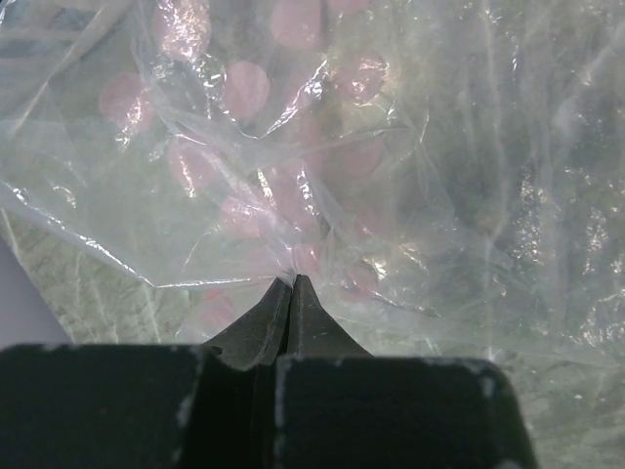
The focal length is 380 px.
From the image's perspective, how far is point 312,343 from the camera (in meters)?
0.082

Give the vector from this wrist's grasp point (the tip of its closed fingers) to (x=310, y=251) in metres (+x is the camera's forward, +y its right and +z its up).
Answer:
(0.075, 0.005, 0.009)

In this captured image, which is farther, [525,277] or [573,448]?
[573,448]

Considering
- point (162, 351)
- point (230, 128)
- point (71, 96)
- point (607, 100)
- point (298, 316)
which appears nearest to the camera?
point (162, 351)

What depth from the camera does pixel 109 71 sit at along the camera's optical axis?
0.231 m

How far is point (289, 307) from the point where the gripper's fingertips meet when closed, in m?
0.036

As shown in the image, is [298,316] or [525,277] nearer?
[298,316]

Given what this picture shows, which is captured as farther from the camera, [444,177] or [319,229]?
[319,229]

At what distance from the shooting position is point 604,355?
0.196 metres

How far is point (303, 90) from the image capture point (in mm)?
199

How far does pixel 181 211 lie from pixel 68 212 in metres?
0.098

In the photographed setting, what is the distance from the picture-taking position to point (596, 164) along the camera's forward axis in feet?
0.557

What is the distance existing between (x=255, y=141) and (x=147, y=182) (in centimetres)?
8.6

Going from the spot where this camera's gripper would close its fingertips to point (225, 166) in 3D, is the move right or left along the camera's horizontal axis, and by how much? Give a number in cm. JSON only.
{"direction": "left", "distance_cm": 4.5}

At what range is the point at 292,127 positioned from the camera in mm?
207

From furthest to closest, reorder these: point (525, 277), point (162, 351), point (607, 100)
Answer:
point (525, 277)
point (607, 100)
point (162, 351)

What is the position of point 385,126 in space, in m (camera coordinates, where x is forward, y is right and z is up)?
(0.193, 0.037, 0.056)

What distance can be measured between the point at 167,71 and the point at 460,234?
18.8 cm

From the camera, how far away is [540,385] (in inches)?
8.37

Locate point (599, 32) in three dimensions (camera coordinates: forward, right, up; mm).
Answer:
(155, 118, 83)

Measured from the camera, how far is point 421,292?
216 mm

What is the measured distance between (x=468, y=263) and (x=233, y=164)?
14.2cm

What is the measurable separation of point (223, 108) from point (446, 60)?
4.72 inches

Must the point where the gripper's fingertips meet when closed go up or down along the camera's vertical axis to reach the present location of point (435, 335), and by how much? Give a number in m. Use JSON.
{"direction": "down", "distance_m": 0.040}

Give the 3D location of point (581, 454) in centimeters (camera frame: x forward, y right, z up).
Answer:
(21.9, 15.6, -12.6)

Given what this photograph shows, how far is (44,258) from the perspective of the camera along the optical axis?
30.8 centimetres
